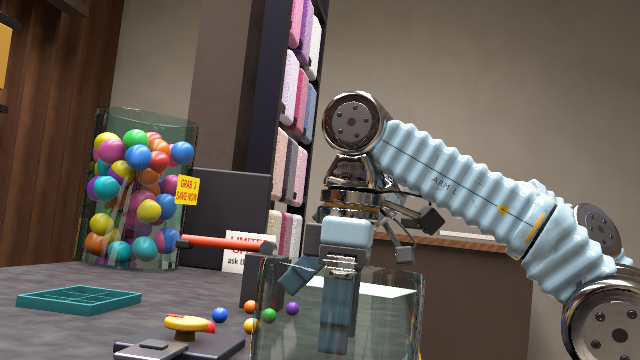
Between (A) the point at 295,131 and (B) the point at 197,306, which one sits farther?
(A) the point at 295,131

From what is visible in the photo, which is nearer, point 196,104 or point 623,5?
point 196,104

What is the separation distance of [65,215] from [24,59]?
1138mm

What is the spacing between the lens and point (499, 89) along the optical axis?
406.8 centimetres

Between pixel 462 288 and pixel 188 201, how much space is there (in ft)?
6.135

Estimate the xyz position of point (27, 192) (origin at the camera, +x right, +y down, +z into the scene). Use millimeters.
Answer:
(-1737, 74, 3561)

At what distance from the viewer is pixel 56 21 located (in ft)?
11.929

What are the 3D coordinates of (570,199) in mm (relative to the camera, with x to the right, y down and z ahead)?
(1648, 128, 3945)

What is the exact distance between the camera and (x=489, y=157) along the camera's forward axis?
158.92 inches

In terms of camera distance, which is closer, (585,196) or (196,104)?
(196,104)

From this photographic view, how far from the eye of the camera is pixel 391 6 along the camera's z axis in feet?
13.837

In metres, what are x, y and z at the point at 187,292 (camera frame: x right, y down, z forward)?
(-0.291, 0.247, 1.314)

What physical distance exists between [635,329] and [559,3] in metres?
4.019

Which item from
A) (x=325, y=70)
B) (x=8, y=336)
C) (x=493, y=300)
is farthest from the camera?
(x=325, y=70)

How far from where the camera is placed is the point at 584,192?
3937 mm

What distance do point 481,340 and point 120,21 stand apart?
330.8 centimetres

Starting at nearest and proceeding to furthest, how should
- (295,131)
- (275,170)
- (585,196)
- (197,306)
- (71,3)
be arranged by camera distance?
(197,306), (275,170), (295,131), (71,3), (585,196)

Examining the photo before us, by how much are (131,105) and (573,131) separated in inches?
122.27

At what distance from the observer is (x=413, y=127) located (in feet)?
2.027

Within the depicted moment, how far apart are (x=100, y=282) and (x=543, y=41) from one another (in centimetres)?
358.2

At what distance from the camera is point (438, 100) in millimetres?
4116

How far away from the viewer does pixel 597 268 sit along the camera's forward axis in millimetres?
548

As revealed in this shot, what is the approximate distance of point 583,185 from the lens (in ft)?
12.932
